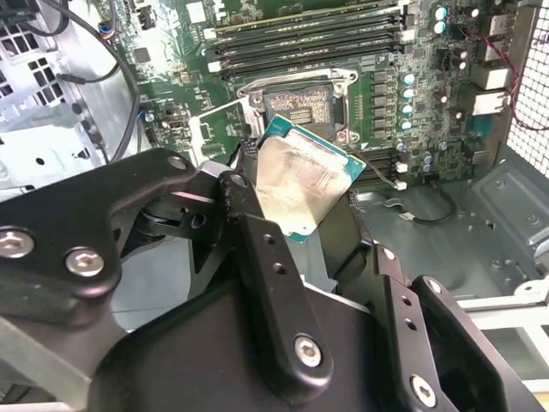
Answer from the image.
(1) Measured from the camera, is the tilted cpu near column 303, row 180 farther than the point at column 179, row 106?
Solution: no
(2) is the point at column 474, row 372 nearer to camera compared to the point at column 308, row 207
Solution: yes
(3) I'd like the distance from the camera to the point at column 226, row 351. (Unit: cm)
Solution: 6.2
